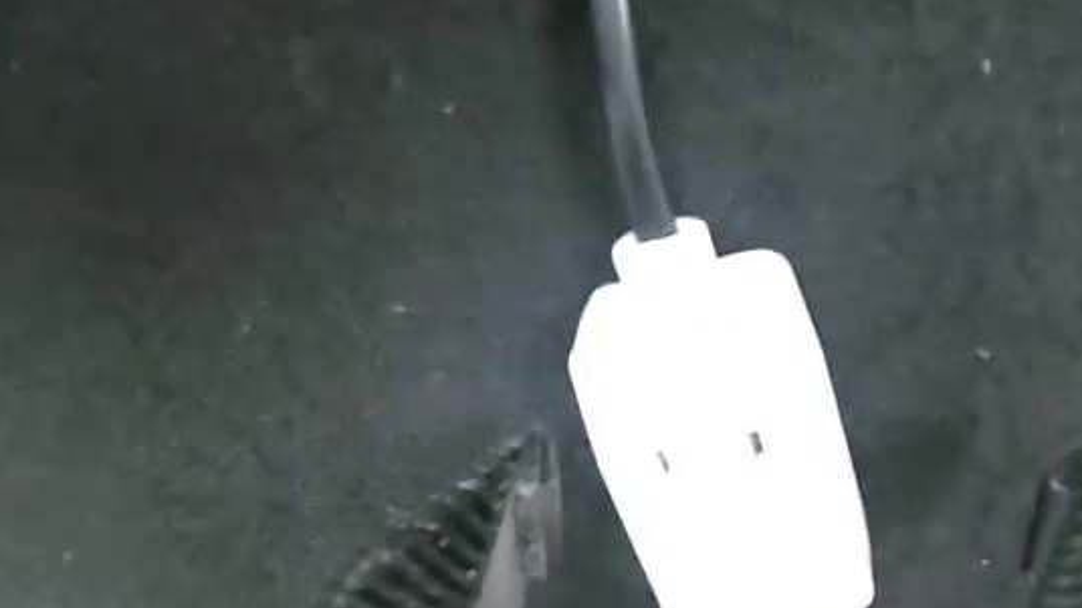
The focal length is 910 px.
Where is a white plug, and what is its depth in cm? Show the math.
Position in the image: (695, 364)
Opposite edges: (638, 557), (857, 486)
Span in pixels = √((857 - 638)² + (557 - 486)²) = 230 px
True span ≈ 3.2 cm
Depth = focal length · true span / span in pixels = 910 · 3.2 / 230 = 12.7 cm
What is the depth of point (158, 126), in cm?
11.3
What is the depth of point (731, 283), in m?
0.117
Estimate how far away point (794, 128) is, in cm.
11.3
